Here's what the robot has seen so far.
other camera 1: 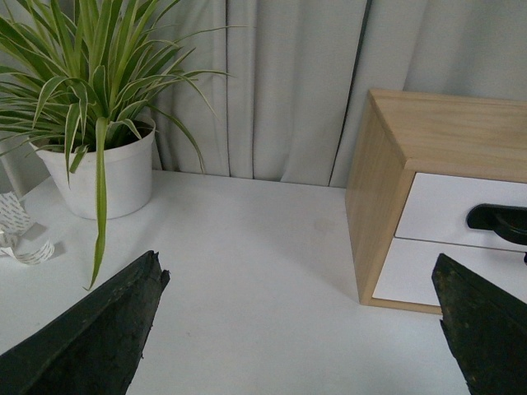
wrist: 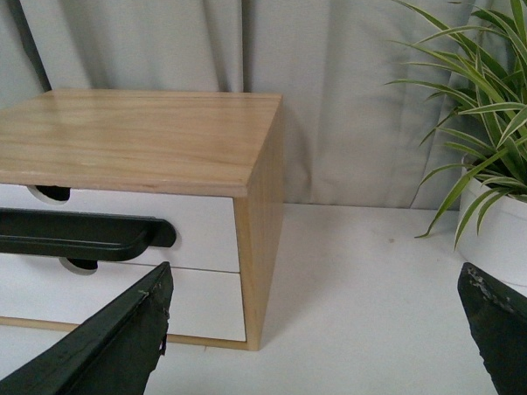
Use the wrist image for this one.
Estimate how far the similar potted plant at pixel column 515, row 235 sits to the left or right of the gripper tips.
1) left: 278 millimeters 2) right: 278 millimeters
2
